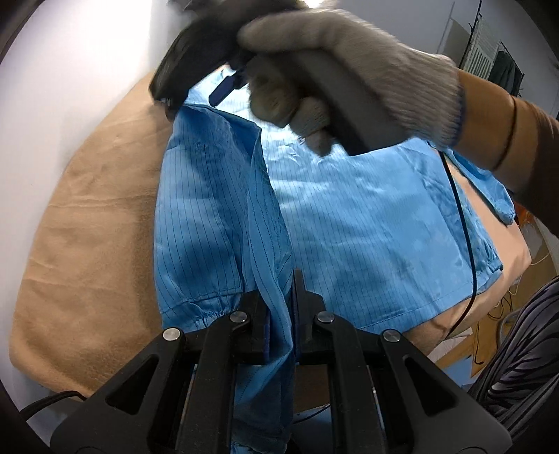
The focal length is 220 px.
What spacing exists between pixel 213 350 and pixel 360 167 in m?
0.254

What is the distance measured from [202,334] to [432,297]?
0.670ft

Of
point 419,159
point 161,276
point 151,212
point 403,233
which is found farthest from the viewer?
point 419,159

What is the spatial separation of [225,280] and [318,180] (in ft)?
0.504

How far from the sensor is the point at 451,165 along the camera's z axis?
347 mm

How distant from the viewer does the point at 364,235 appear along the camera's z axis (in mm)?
192

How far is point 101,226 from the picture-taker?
148 millimetres

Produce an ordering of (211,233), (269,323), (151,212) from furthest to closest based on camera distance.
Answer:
1. (151,212)
2. (211,233)
3. (269,323)

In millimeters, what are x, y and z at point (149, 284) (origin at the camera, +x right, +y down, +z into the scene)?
(-92, 44, 130)

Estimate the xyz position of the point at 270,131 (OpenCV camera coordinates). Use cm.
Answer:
(-1.1, -12.5, 27.9)

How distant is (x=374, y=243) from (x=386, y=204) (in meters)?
0.062

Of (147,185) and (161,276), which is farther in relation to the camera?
(147,185)

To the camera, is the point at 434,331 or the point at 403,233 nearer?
the point at 434,331

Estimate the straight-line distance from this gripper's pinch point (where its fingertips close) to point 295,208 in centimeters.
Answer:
9.0

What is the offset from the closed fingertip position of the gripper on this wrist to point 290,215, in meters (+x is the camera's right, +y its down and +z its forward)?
(0.012, -0.041, 0.068)

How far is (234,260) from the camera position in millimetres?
135

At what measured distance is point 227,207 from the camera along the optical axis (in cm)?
14.7

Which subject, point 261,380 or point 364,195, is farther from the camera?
point 364,195

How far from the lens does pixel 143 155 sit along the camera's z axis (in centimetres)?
20.9

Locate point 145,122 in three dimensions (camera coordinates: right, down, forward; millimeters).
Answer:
(-199, -150, 254)

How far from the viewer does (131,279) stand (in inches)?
5.10

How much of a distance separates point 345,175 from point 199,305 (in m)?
0.204

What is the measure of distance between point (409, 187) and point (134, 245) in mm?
318

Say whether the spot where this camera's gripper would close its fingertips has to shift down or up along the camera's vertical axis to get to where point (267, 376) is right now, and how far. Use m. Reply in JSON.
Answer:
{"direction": "down", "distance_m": 0.041}

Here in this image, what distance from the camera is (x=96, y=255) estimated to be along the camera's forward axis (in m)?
0.134

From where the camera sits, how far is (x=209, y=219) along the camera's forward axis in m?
0.138

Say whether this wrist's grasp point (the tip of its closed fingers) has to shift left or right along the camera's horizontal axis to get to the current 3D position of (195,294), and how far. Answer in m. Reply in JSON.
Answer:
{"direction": "left", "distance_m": 0.049}
